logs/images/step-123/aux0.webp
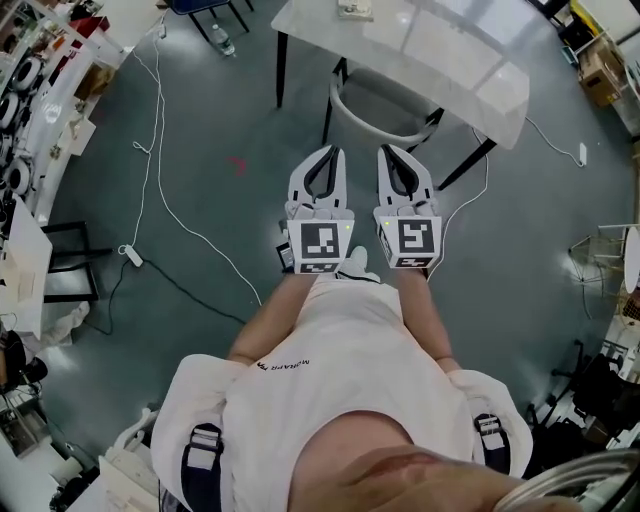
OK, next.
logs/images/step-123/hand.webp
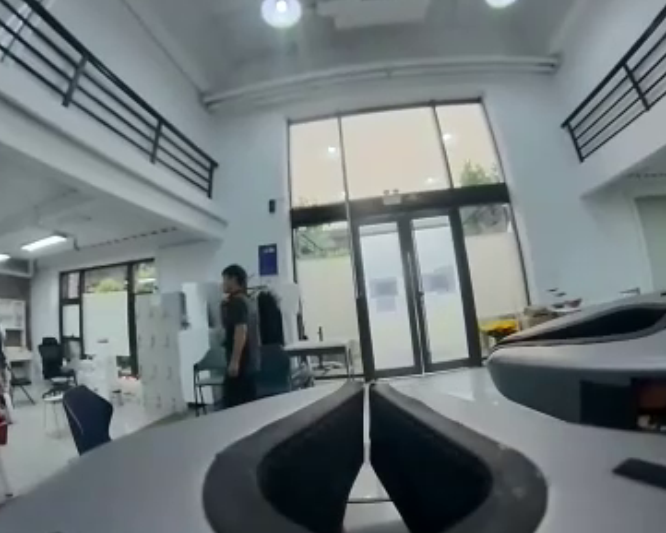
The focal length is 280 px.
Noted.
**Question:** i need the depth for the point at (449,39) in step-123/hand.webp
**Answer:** By my estimate, the point at (449,39) in step-123/hand.webp is 3.53 meters from the camera.

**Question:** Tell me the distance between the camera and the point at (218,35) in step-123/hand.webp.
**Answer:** The distance from the camera to the point at (218,35) in step-123/hand.webp is 3.41 meters.

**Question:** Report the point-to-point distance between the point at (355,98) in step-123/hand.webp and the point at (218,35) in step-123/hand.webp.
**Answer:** The point at (218,35) in step-123/hand.webp lies at a distance from the point at (355,98) in step-123/hand.webp of about 2.46 meters.

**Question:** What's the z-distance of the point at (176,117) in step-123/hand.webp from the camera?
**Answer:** The distance between the lens and the point at (176,117) in step-123/hand.webp is 3.35 meters.

